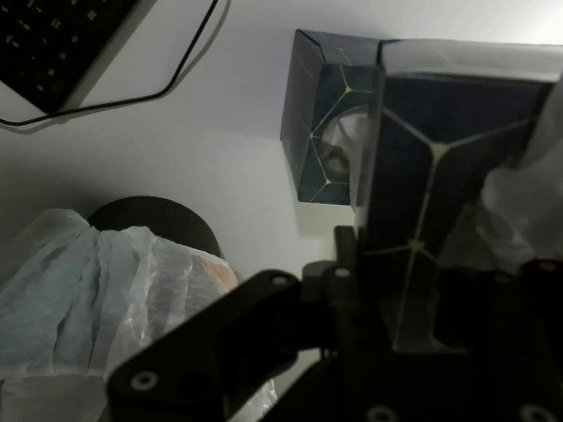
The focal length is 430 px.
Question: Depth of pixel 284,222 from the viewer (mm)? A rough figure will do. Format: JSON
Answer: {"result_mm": 524}

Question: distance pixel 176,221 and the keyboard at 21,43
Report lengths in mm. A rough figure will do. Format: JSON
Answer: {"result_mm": 210}

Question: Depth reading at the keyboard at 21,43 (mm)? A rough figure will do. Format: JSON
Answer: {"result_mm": 367}

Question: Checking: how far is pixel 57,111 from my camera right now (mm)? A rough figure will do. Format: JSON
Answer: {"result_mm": 408}

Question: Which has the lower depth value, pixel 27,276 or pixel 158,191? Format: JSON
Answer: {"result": "pixel 27,276"}

